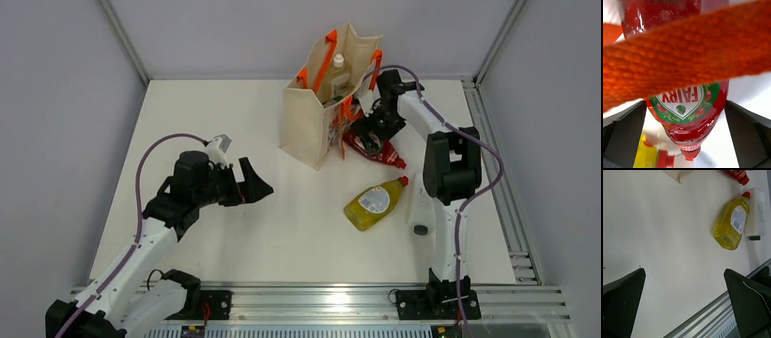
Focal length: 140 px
- gripper tip distance to the red bottle located at [685, 111] (inches): 1.2
